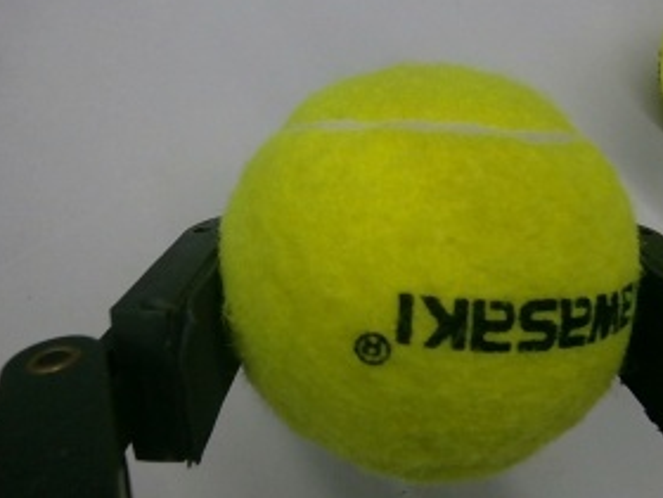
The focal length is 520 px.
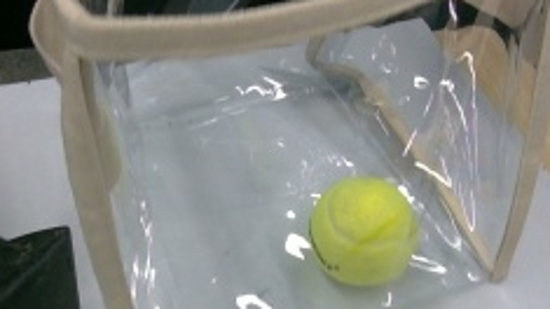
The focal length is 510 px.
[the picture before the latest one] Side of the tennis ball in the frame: right.
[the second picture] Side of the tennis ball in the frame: right.
